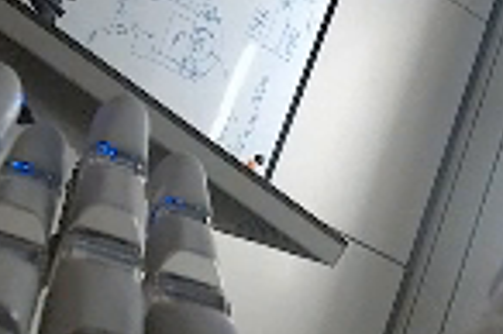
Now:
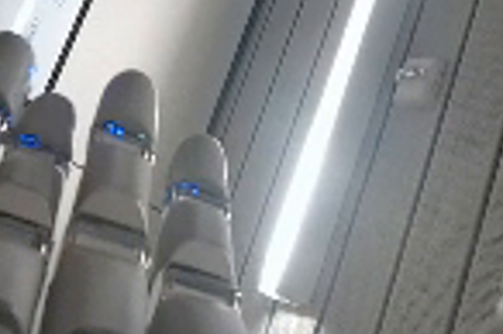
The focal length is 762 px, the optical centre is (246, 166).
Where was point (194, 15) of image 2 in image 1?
[419, 54]
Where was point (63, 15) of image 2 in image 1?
[290, 70]
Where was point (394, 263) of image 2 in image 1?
out of view
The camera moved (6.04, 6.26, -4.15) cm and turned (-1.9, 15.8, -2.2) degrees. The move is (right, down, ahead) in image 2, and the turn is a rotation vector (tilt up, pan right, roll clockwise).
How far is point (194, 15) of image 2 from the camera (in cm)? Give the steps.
Match in image 1: (419, 54)
Lens distortion: small, but non-square pixels can throw off triangulation
Estimated depth ≈ 275.6 cm
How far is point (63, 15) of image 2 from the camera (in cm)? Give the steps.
Match in image 1: (290, 70)
Lens distortion: small, but non-square pixels can throw off triangulation
Estimated depth ≈ 217.6 cm
